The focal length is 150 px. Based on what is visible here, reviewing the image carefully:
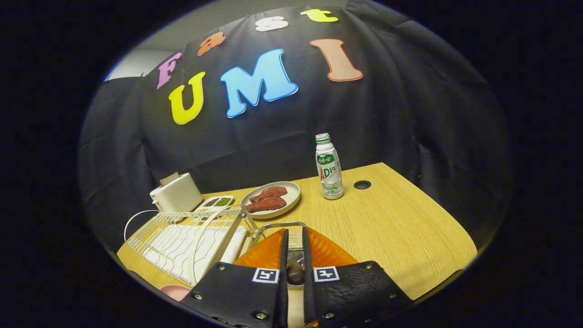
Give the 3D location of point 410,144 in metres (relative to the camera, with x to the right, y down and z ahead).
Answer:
(0.530, -0.134, 0.533)

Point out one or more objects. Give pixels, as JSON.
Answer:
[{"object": "white cord", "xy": [125, 231]}]

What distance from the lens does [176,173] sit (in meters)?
0.519

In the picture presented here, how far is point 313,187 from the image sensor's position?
50.9 cm

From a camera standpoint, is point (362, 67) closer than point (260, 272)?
No

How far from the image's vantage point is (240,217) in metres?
0.278

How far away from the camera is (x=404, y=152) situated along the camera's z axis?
0.549 m

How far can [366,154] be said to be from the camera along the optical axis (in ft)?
1.836

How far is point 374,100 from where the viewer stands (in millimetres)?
483

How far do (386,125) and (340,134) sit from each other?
219mm

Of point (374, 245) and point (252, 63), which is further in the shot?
point (252, 63)

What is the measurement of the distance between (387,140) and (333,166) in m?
0.374

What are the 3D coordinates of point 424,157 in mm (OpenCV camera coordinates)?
(597, -67, 501)

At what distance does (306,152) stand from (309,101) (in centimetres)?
22.8

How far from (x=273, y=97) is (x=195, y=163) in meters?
0.540

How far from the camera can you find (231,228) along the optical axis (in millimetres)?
237

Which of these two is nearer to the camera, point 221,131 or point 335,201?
point 335,201

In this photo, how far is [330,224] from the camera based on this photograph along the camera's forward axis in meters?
0.298
